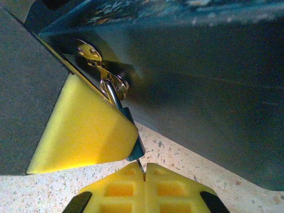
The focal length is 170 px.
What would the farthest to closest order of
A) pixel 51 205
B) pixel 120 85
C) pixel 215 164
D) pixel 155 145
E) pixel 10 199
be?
pixel 10 199 > pixel 51 205 > pixel 155 145 > pixel 215 164 > pixel 120 85

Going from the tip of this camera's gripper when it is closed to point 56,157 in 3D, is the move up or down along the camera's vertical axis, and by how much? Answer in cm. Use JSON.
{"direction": "up", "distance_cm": 1.9}

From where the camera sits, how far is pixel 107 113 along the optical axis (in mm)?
65

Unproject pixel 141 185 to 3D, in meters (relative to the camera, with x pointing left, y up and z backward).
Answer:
(0.000, -0.030, -0.068)

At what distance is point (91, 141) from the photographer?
2.45 inches

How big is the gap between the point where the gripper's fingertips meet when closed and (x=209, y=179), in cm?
4.6

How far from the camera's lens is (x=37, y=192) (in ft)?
0.670

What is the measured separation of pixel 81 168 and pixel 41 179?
2.82 inches

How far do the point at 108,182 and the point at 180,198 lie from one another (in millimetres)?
29

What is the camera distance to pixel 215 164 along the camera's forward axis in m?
0.113

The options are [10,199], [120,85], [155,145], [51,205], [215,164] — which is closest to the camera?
[120,85]

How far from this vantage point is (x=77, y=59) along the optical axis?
0.101m

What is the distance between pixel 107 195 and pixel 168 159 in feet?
0.248

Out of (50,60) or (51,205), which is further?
(51,205)

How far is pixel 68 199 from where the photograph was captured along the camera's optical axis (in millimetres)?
171

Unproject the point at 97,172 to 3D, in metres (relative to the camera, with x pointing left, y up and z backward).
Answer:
(0.044, -0.062, -0.167)

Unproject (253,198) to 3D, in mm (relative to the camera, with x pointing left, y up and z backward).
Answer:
(-61, -49, -94)

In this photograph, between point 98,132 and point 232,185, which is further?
point 232,185

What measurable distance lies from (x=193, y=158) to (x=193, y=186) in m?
0.059

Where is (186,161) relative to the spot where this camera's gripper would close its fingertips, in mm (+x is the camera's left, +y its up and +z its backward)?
(-30, -4, -32)

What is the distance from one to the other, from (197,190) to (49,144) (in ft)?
0.177

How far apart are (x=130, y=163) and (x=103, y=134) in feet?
0.109

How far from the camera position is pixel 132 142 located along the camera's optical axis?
7.7cm

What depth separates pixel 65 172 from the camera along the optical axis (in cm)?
19.4

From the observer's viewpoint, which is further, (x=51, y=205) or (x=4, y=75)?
(x=51, y=205)

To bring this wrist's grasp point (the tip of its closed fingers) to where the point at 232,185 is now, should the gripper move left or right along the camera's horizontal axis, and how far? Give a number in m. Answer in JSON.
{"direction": "right", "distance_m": 0.052}

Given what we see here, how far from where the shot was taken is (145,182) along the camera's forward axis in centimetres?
7.0
